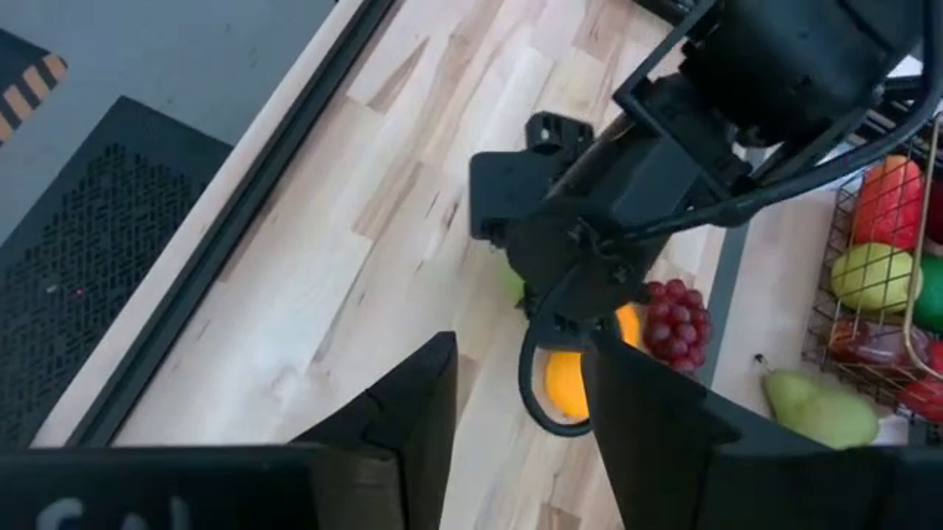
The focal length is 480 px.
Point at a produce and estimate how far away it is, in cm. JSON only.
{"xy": [873, 274], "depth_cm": 48.0}
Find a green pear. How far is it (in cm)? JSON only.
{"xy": [822, 412], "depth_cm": 42.1}
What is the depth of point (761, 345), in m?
0.49
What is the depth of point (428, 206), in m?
0.44
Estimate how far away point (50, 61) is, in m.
1.17
